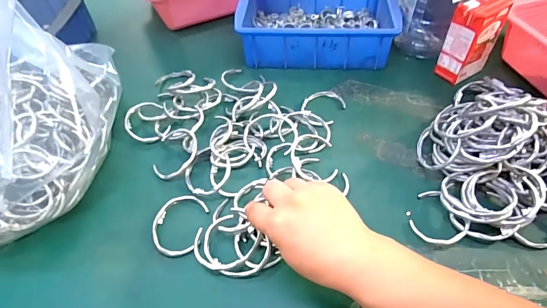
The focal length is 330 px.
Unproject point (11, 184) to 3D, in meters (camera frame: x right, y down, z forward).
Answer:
(-0.259, 0.030, 0.342)

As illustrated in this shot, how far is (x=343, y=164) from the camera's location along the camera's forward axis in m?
0.400

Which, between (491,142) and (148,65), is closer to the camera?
(491,142)

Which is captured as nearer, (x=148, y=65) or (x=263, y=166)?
(x=263, y=166)

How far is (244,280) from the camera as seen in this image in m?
0.320

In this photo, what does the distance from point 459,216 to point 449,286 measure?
0.134m

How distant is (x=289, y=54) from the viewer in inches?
19.93

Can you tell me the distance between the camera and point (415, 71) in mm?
509

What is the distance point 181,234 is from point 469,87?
1.398 feet

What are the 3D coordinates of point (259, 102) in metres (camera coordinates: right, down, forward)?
(-0.018, -0.068, 0.443)

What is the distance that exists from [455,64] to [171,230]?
1.426 ft

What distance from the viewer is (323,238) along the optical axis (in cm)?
25.7

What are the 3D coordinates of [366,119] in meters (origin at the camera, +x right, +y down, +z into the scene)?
(0.128, -0.047, 0.448)

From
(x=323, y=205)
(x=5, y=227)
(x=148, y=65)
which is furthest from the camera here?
(x=148, y=65)

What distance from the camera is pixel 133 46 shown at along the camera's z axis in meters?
0.591

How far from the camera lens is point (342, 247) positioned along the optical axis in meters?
0.252

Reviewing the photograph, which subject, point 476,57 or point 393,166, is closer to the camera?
point 393,166

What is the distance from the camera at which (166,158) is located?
16.78 inches

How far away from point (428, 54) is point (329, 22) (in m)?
0.172

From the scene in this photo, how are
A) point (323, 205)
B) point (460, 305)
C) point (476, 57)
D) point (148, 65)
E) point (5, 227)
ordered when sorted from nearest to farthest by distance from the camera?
1. point (460, 305)
2. point (323, 205)
3. point (5, 227)
4. point (476, 57)
5. point (148, 65)

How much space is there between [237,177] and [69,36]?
0.379 m

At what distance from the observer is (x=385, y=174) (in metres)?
0.391

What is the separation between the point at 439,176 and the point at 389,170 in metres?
0.057
